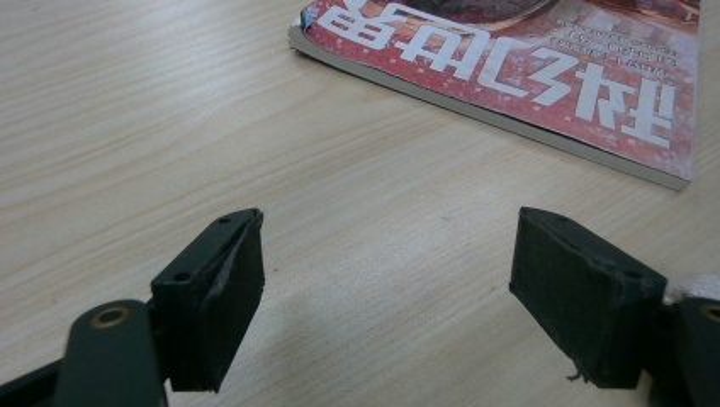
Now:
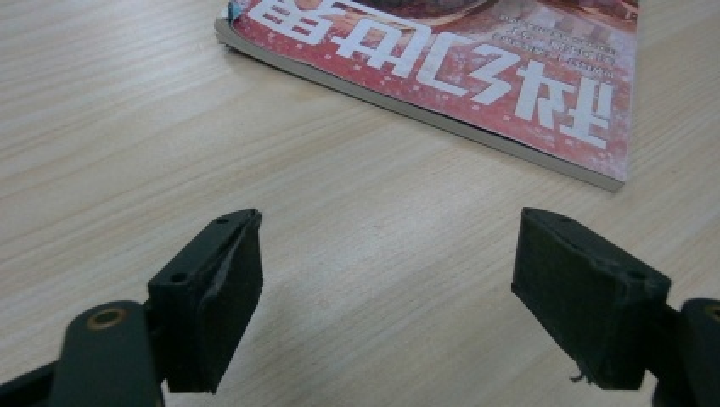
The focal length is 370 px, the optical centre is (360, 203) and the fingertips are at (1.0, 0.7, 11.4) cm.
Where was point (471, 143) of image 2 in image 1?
[532, 142]
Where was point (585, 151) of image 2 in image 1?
[647, 150]
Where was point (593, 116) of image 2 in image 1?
[655, 116]
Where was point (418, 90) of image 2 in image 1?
[480, 92]
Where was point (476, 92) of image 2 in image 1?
[536, 93]
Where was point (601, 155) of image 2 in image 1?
[665, 154]
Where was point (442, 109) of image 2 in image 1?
[503, 109]
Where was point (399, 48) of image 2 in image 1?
[460, 52]
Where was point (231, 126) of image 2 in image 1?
[304, 124]
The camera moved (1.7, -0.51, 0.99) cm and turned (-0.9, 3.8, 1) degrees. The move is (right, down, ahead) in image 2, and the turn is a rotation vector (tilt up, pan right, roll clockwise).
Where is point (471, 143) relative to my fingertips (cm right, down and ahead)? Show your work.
In image 1: (532, 142)
Lens distortion: small
Corrected for the turn = (532, 142) rotated by (0.9, -3.8, -1) degrees = (502, 135)
Disparity in x = 502 - 471 = 31 px
Pixels from centre = 502 - 360 = 142 px
Depth = (focal length * move right - pixels from centre * move ahead) / disparity = (370 * 1.7 - 142 * 0.99) / 31 = (629 - 140.58) / 31 = 488.42 / 31 = 15.8 cm
Right of the camera = (x - centre x) * depth / focal length = (471 - 360) * 15.8 / 370 = 4.7 cm
Down from the camera = (y - centre y) * depth / focal length = (143 - 203) * 15.8 / 370 = -2.6 cm
Offset = (right, down, depth) - fingertips = (4.7, -2.6, 15.8) - (1.0, 0.7, 11.4) = (3.7, -3.3, 4.4) cm
Between the fingers? no
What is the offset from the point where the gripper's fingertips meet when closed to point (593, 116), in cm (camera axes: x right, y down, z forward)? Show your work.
In image 1: (655, 116)
Lens distortion: small
Corrected for the turn = (655, 116) rotated by (0.9, -3.8, -1) degrees = (616, 109)
Disparity in x = 616 - 593 = 23 px
Pixels from centre = 616 - 360 = 256 px
Depth = (focal length * move right - pixels from centre * move ahead) / disparity = (370 * 1.7 - 256 * 0.99) / 23 = (629 - 253.44) / 23 = 375.56 / 23 = 16.3 cm
Right of the camera: about 10.4 cm
Down from the camera: about -3.9 cm
Offset = (right, down, depth) - fingertips = (10.4, -3.9, 16.3) - (1.0, 0.7, 11.4) = (9.4, -4.6, 4.9) cm
Between the fingers? no
